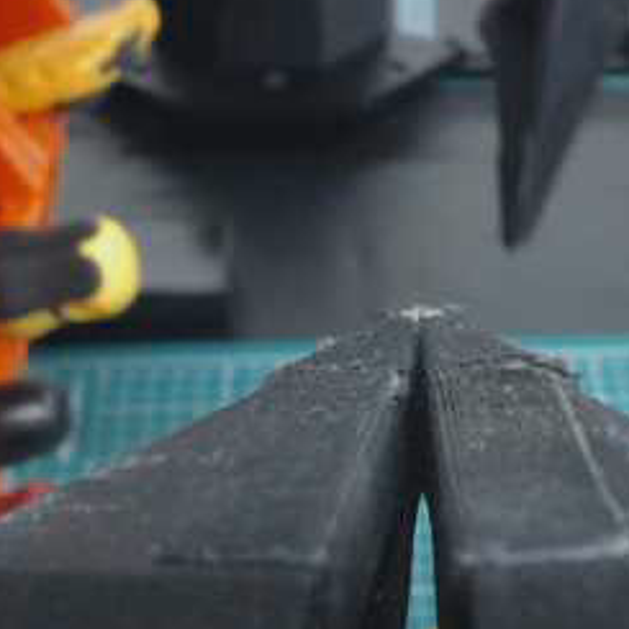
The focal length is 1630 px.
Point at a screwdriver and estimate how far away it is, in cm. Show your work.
Location: (26, 281)
Endpoints: (20, 229), (34, 336)
Span in pixels = √((34 − 20)² + (336 − 229)²) = 108 px
Physical span ≈ 2.7 cm
Depth = focal length × physical span ÷ span in pixels = 1630 × 2.7 ÷ 108 = 40.8 cm
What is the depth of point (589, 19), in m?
0.351
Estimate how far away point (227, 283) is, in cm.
65.1
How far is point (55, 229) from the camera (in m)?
0.404
